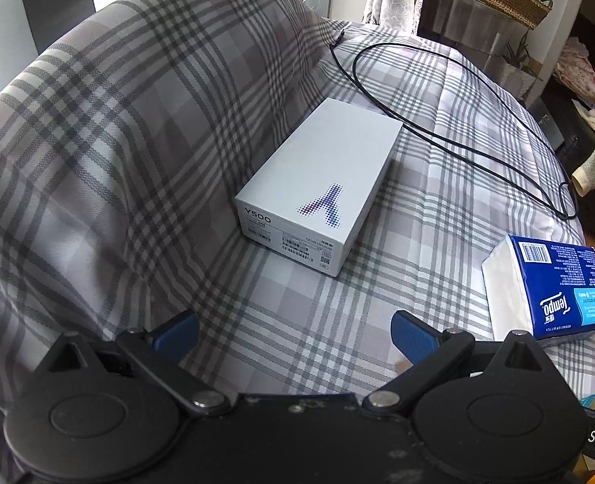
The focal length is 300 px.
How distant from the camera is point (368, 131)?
0.902ft

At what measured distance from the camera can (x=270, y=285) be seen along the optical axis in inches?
9.64

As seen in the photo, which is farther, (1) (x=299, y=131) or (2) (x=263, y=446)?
(1) (x=299, y=131)

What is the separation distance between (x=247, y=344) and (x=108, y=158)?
0.163 metres

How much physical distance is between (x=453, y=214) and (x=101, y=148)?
0.314m

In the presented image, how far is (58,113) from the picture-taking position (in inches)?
3.82

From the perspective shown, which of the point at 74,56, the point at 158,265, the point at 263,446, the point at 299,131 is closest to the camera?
the point at 263,446

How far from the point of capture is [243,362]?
21.0 cm

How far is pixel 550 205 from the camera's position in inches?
12.41

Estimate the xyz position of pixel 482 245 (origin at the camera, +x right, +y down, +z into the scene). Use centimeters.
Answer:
(19.6, 0.4, 27.3)

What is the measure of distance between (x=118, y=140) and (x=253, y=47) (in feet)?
0.519

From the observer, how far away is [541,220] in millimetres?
284

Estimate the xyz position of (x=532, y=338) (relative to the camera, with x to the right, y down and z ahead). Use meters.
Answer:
(0.081, 0.033, 0.075)

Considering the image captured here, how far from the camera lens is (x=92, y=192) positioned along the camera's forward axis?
11.2 cm

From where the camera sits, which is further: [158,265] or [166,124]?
[158,265]

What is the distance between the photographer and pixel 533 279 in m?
0.190

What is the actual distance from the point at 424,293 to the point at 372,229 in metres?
0.078
